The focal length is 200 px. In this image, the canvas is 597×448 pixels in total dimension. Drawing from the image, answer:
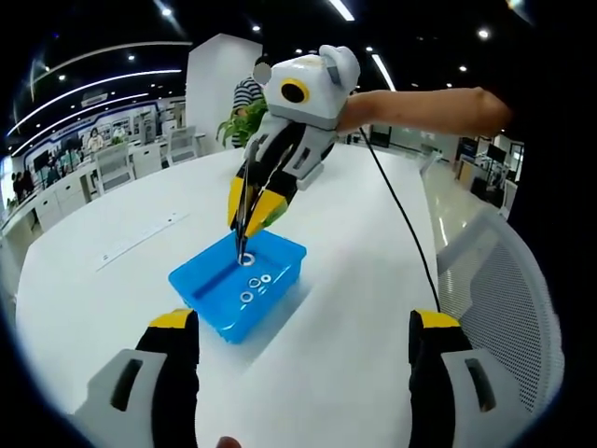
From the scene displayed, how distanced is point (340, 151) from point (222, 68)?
2.720m

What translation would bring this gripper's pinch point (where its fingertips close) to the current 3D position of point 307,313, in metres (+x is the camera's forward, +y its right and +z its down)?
(0.131, 0.003, 0.060)

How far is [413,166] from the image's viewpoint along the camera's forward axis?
1.211 m

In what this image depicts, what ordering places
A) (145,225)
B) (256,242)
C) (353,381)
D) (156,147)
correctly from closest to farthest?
1. (353,381)
2. (256,242)
3. (145,225)
4. (156,147)

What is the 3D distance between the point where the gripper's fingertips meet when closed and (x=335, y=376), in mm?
126

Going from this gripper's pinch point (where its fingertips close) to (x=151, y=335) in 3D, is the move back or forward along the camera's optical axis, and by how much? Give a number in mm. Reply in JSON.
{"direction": "back", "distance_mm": 58}

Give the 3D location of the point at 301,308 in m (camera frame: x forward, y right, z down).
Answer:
(0.253, -0.001, 0.114)

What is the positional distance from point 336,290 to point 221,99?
3.337 meters

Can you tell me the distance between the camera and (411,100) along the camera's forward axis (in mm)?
196

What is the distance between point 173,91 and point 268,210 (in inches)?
239.25

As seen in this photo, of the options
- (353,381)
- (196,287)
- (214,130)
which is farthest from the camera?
(214,130)

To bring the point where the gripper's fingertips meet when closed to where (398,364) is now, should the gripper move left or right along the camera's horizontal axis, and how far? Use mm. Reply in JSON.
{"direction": "right", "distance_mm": 114}

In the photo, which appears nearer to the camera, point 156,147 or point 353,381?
point 353,381

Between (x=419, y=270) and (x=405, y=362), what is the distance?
0.643 feet

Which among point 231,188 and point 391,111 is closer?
point 231,188

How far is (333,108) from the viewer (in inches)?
6.00

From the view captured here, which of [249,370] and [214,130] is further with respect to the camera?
[214,130]

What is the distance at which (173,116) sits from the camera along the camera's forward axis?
388.8 centimetres

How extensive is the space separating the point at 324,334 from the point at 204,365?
0.499 ft

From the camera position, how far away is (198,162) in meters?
0.920

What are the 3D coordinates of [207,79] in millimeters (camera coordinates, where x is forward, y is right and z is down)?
(2299, -1561, -2375)

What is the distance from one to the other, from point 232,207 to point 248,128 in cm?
55.7

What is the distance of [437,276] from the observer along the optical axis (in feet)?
1.009

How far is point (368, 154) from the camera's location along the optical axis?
1.379 m

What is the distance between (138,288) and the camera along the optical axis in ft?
0.756

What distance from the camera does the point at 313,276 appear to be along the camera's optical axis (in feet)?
1.008

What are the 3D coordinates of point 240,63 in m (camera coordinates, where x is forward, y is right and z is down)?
(2.423, -1.082, -2.793)
